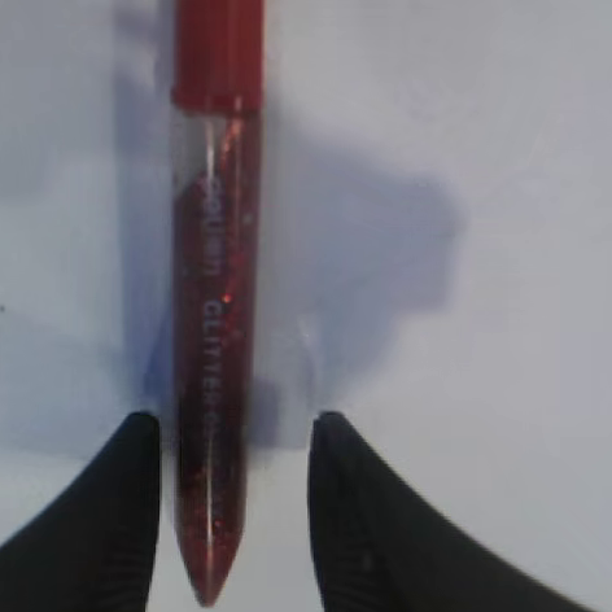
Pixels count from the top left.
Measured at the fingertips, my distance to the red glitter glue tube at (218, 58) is 7.1cm.
